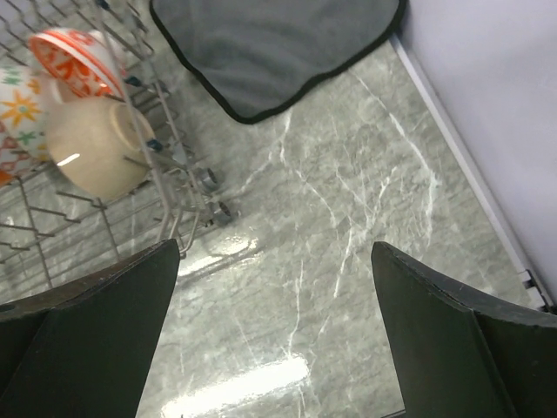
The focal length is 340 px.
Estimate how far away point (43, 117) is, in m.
0.383
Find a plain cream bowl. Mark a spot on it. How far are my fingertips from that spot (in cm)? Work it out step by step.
Where the fingertips would meet: pixel (272, 249), depth ~ 14.9 cm
Plain cream bowl: pixel (93, 143), depth ~ 33.5 cm
Ahead = object depth - fingertip depth = 33.5 - 14.9 = 18.6 cm
Right of the fingertips ~ -18.4 cm
Down from the fingertips ~ -8.2 cm
Total distance = sqrt(ahead**2 + right**2 + down**2) = sqrt(18.6**2 + (-18.4)**2 + (-8.2)**2) = 27.4 cm
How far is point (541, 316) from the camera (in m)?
0.070
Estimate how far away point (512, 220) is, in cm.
40.0
